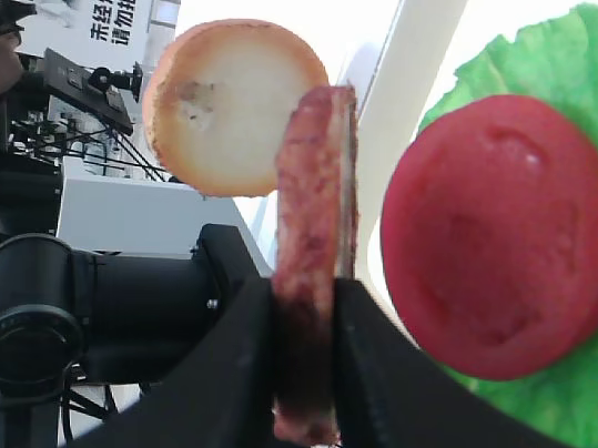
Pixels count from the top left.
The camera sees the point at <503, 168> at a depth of 15.2 cm.
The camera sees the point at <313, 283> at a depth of 10.6 cm.
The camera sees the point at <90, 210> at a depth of 89.3 cm.
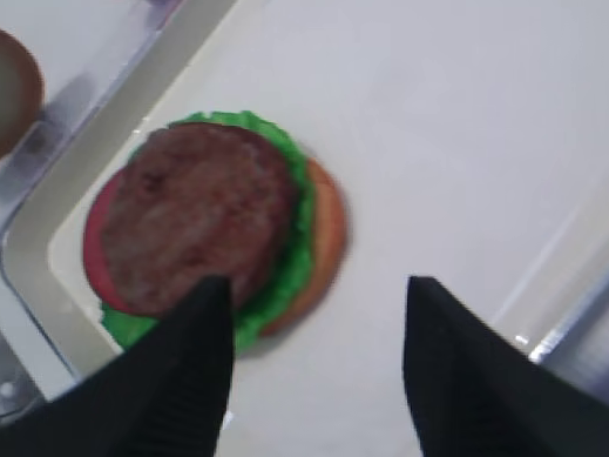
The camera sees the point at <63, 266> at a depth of 33.1 cm.
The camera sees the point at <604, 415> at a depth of 7.0 cm.
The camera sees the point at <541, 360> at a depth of 22.3 cm.
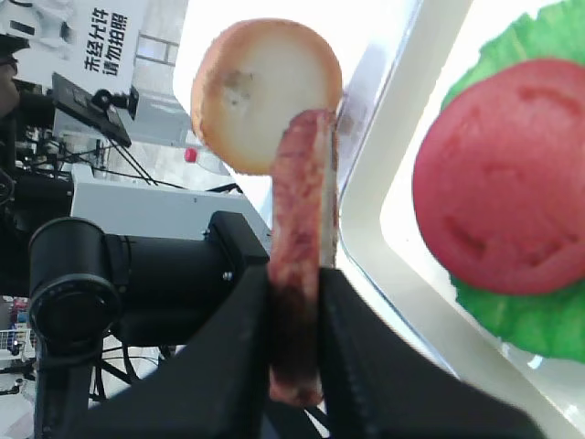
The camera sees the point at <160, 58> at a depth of 291.4 cm.
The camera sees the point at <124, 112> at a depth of 119.9 cm.
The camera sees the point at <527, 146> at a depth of 15.7 cm.
